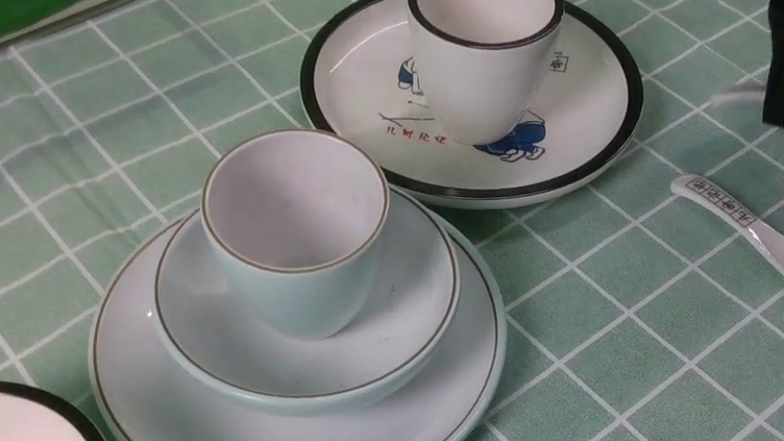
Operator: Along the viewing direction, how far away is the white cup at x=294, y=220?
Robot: ~0.402 m.
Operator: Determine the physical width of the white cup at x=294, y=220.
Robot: ~0.070 m.
